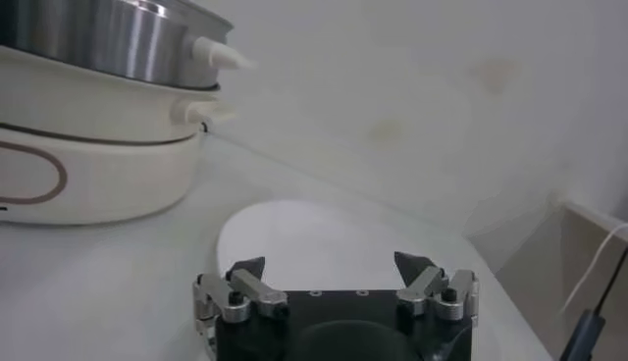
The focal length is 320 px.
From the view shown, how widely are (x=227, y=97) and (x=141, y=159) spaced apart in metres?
0.427

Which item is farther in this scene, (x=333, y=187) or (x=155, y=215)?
(x=333, y=187)

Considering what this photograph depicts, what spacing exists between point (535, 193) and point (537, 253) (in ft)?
0.452

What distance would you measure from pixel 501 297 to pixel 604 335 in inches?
16.91

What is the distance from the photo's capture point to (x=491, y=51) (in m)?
0.607

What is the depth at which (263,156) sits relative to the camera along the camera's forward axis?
0.711 metres

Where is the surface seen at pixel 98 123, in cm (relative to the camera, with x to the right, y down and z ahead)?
(-18.2, -5.3, 26.8)

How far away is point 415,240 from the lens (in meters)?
0.582

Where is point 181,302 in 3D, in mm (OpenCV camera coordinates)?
(-113, 97, 269)

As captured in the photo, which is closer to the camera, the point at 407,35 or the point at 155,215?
the point at 155,215

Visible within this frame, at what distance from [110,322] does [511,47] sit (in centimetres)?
72.8

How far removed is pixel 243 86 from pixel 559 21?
2.009 feet

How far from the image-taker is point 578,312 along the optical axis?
0.668m

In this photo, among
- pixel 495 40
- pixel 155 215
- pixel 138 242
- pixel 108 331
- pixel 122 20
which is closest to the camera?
pixel 108 331

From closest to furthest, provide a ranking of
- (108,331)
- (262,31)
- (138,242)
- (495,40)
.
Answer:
1. (108,331)
2. (138,242)
3. (495,40)
4. (262,31)

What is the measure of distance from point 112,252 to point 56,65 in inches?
6.33

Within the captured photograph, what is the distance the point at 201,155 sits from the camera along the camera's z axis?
0.590m

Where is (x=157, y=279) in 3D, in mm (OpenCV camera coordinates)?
(-141, 82, 284)

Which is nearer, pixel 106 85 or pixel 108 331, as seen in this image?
pixel 108 331

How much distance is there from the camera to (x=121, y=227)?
0.330 meters

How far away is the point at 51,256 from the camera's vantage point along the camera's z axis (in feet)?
0.869

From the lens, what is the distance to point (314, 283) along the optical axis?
0.348 m

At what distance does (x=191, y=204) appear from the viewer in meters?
0.421
